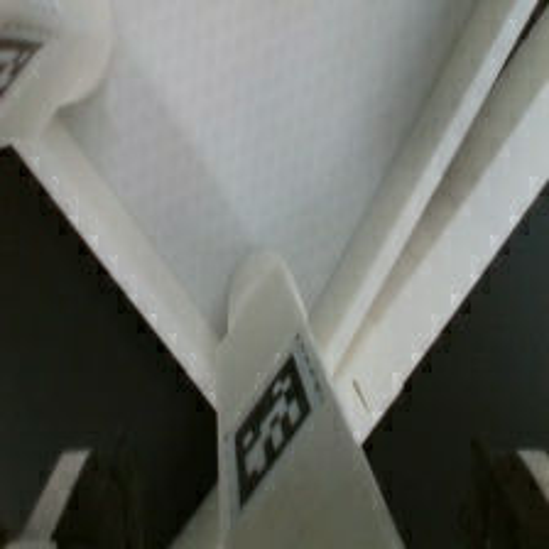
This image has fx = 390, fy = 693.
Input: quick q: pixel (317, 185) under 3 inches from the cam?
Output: Nope
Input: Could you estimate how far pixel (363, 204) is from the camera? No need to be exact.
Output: About 7 inches
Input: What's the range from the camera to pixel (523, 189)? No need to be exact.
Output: About 6 inches
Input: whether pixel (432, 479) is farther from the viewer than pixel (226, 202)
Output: Yep
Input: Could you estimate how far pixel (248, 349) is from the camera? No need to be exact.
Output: About 5 inches
